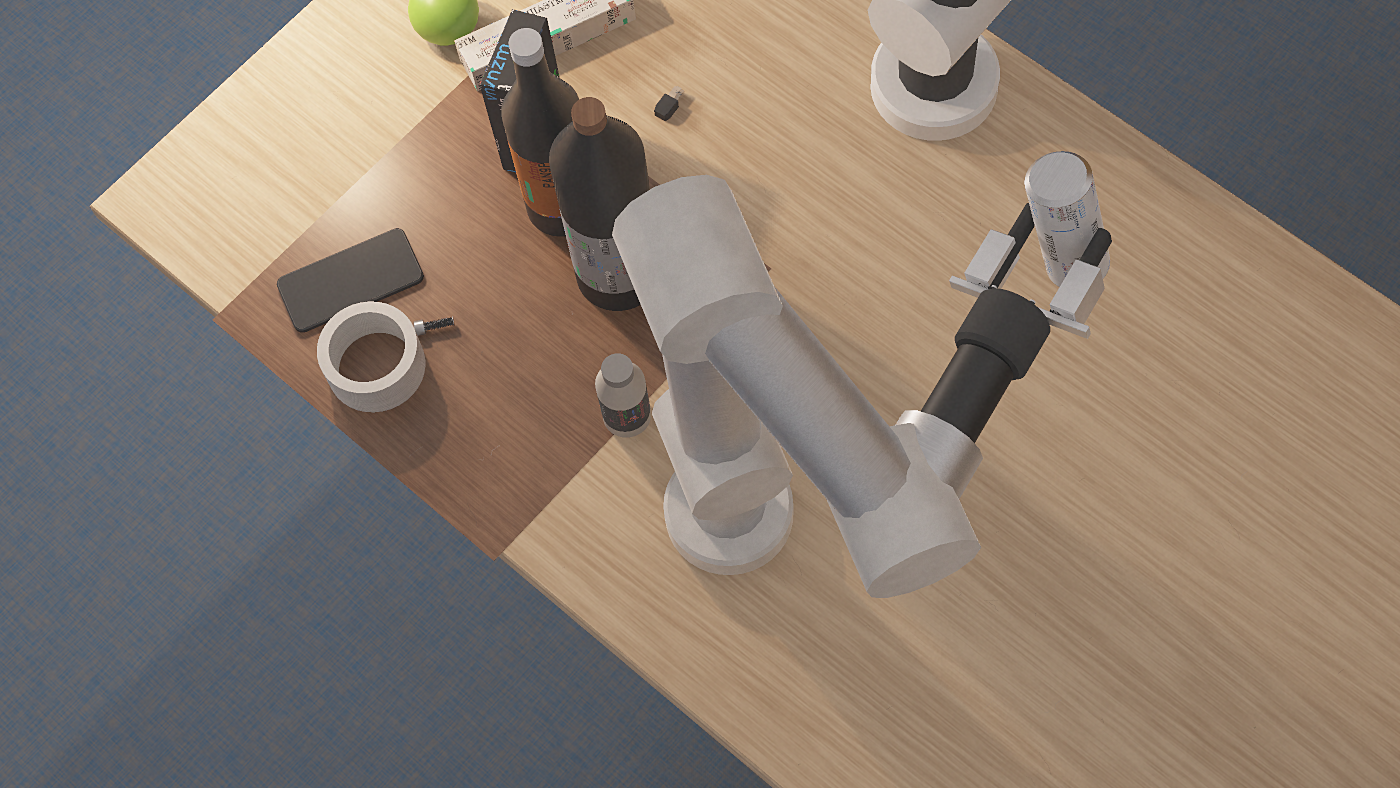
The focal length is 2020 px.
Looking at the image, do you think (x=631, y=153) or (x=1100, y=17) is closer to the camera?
(x=631, y=153)

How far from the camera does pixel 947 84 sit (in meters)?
2.051

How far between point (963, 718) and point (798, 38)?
0.756 meters

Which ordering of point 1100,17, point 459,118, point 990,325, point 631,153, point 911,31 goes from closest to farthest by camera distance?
point 990,325
point 631,153
point 911,31
point 459,118
point 1100,17

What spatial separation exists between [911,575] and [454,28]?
0.897m

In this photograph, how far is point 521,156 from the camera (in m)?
1.942

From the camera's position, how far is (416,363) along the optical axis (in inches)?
78.29

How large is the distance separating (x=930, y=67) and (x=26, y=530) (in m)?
1.504

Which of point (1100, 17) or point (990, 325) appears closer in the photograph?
point (990, 325)

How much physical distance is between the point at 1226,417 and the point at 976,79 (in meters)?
0.433

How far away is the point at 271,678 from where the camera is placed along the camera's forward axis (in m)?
2.691

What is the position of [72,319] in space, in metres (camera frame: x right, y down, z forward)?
(-0.909, -0.108, 2.922)

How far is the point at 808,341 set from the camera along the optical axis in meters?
1.477

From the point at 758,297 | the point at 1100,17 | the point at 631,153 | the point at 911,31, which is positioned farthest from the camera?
the point at 1100,17

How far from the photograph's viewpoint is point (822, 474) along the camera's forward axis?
150.4cm

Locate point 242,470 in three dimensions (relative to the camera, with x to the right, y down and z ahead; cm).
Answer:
(-63.8, 10.7, 281.4)

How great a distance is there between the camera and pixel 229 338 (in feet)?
9.504

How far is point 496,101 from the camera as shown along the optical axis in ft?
6.498

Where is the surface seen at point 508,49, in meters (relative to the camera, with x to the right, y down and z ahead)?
(-0.187, -0.337, 1.974)

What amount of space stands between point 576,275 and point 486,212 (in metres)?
0.139

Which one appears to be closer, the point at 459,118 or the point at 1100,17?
the point at 459,118

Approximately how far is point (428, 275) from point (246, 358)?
89.8 centimetres

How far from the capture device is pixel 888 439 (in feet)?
4.959
